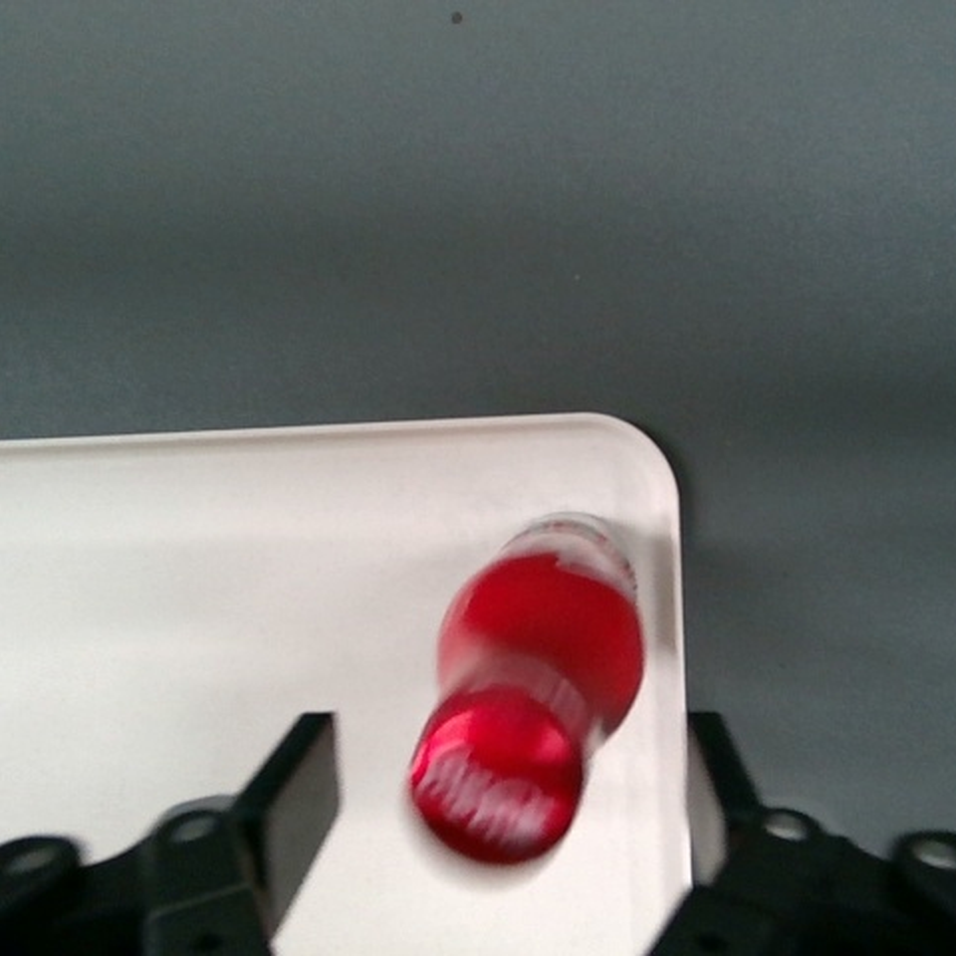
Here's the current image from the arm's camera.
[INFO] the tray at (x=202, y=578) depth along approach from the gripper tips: 0.146 meters
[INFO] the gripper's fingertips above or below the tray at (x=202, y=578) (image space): below
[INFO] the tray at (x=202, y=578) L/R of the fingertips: left
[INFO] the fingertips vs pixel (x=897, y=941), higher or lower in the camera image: higher
